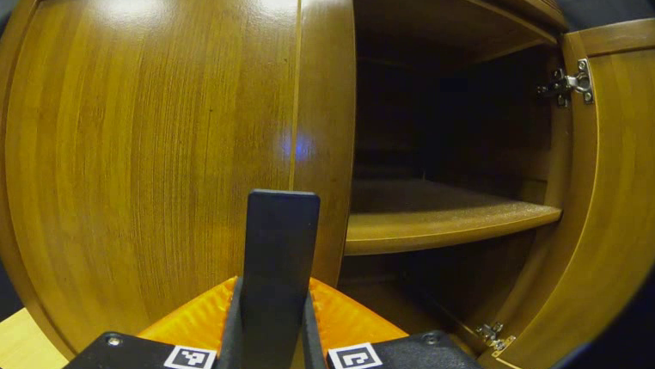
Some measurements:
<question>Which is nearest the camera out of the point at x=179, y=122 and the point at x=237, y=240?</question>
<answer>The point at x=179, y=122</answer>
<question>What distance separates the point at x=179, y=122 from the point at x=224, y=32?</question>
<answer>About 6.4cm</answer>
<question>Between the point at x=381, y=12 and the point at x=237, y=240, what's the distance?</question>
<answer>About 26.3cm</answer>
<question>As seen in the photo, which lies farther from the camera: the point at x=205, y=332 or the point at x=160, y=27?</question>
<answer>The point at x=160, y=27</answer>
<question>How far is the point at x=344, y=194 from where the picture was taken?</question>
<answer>About 15.3cm</answer>
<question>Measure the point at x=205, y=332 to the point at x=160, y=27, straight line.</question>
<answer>About 17.5cm</answer>
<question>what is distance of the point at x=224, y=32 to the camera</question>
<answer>About 12.2cm</answer>
